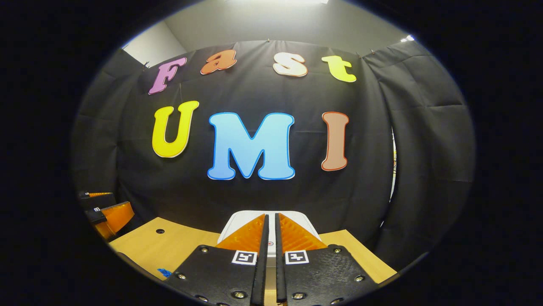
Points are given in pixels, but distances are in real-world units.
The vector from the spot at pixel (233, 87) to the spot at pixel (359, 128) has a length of 62.0 cm.
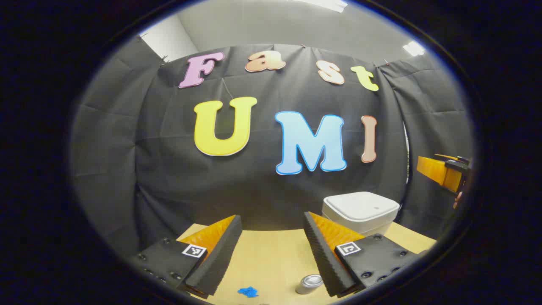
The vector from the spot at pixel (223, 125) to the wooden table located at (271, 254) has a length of 70.6 cm.
